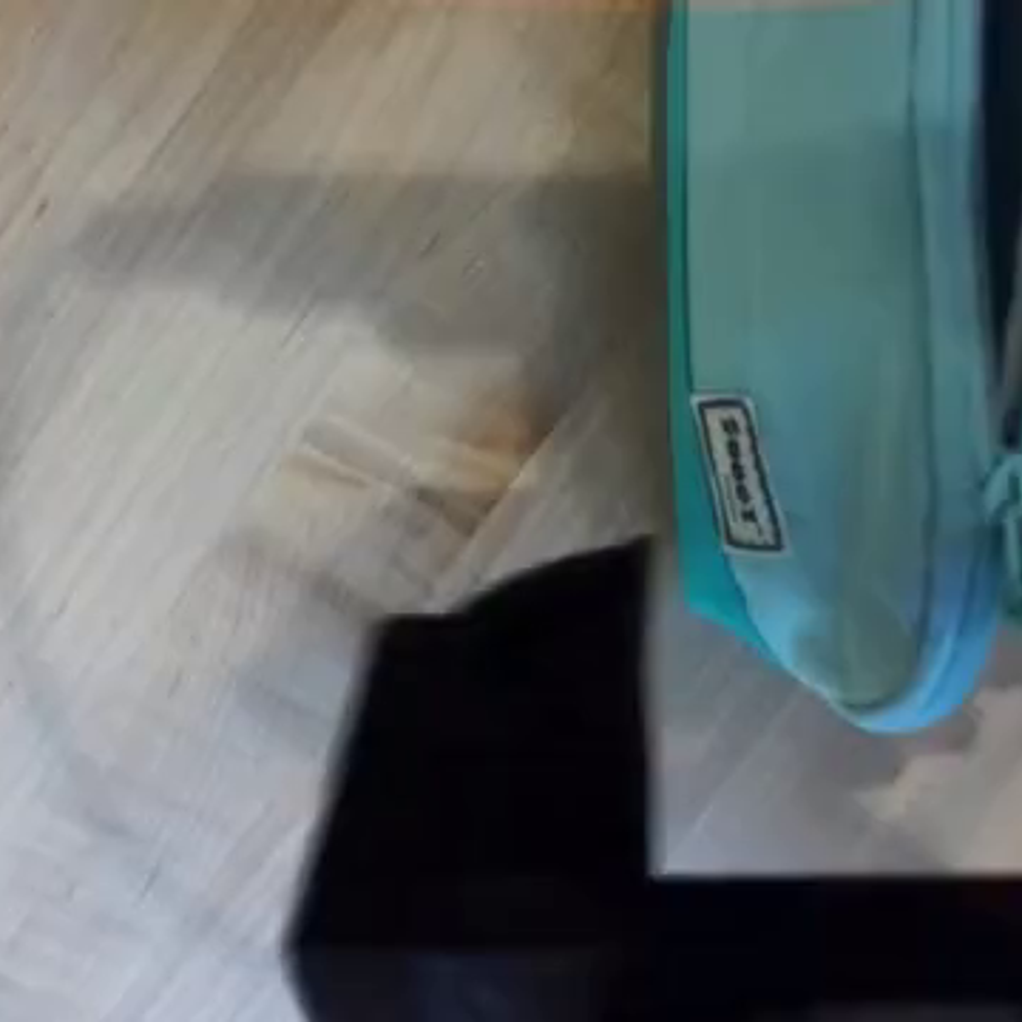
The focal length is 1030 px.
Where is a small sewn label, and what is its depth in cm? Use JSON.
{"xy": [748, 515], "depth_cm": 21.6}
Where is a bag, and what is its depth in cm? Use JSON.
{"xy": [887, 123], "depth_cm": 18.5}
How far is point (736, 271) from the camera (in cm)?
21.3
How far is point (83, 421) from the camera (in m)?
0.236
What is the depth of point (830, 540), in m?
0.205
